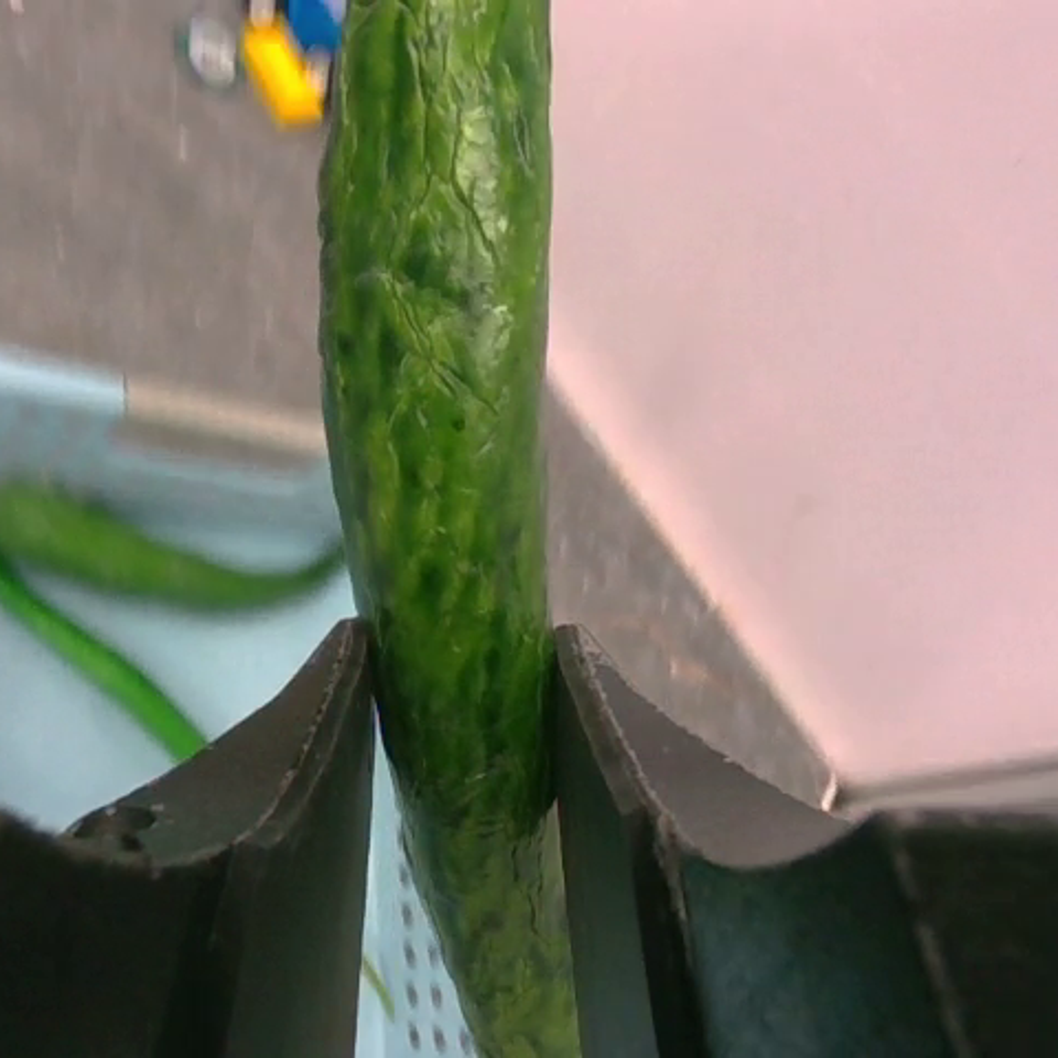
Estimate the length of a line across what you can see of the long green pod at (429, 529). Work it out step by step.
True span: about 2.6 cm
Opposite edges: (343, 532), (546, 526)
Span in the image = sqrt((546 - 343)^2 + (532 - 526)^2) = 203 px
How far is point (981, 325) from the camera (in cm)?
46.8
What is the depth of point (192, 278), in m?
0.453
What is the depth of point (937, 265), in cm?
46.5
